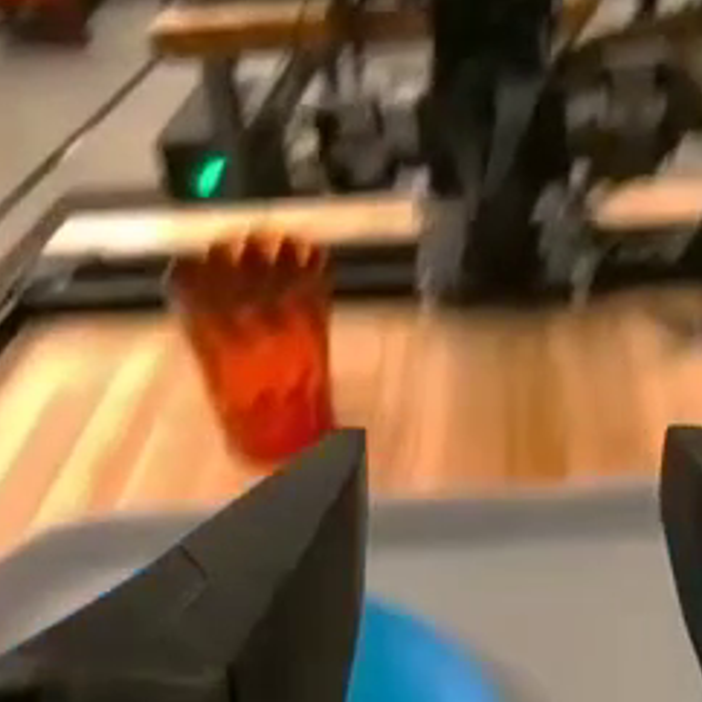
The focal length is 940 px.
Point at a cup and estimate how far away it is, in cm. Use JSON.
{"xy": [250, 288], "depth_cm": 53.3}
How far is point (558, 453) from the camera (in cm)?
53.3
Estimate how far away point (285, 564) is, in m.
0.071
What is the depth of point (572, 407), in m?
0.571
